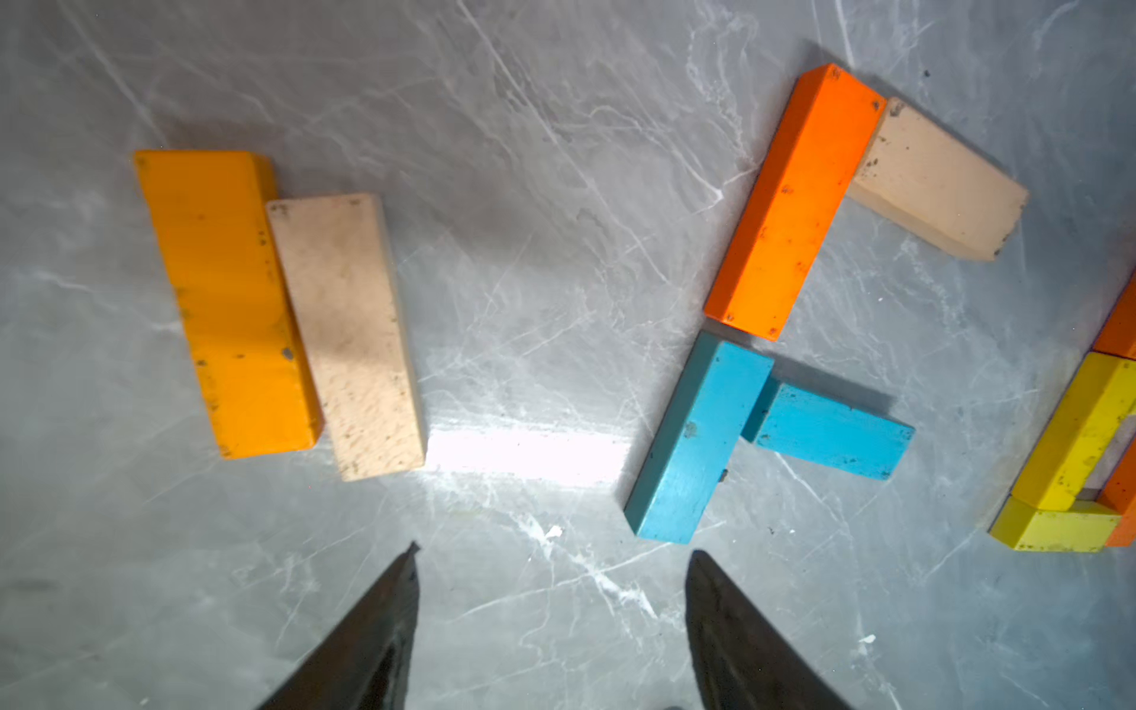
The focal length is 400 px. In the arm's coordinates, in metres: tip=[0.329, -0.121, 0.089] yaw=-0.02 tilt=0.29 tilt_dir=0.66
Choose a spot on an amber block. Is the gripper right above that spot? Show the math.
Amber block: pixel (228, 302)
Going straight down, the gripper lands at: (515, 426)
Gap right in the picture: about -0.085 m
Gap up in the picture: about 0.055 m
Picture right, in the arm's axes = (cos(yaw), sin(yaw)) = (cos(-0.02), sin(-0.02)) = (1.000, -0.020)
Picture up, in the arm's axes = (-sin(yaw), cos(yaw)) = (0.020, 1.000)
Move = gap right * picture right + gap up * picture up = -0.085 * (1.000, -0.020) + 0.055 * (0.020, 1.000) = (-0.084, 0.057) m
Goal = tip + move = (0.329, -0.121) + (-0.084, 0.057) = (0.245, -0.064) m
Length of the move = sqrt((-0.084)^2 + 0.057^2) = 0.102 m
Lined up (within 0.02 m)? 0.102 >= 0.02, so no
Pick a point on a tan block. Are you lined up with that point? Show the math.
Tan block: pixel (348, 332)
Going straight down, the gripper lands at: (515, 426)
Gap right in the picture: about -0.054 m
Gap up in the picture: about 0.044 m
Picture right, in the arm's axes = (cos(yaw), sin(yaw)) = (cos(-0.02), sin(-0.02)) = (1.000, -0.020)
Picture up, in the arm's axes = (-sin(yaw), cos(yaw)) = (0.020, 1.000)
Move = gap right * picture right + gap up * picture up = -0.054 * (1.000, -0.020) + 0.044 * (0.020, 1.000) = (-0.053, 0.045) m
Goal = tip + move = (0.329, -0.121) + (-0.053, 0.045) = (0.276, -0.076) m
Length of the move = sqrt((-0.053)^2 + 0.045^2) = 0.070 m
Lined up (within 0.02 m)? 0.070 >= 0.02, so no
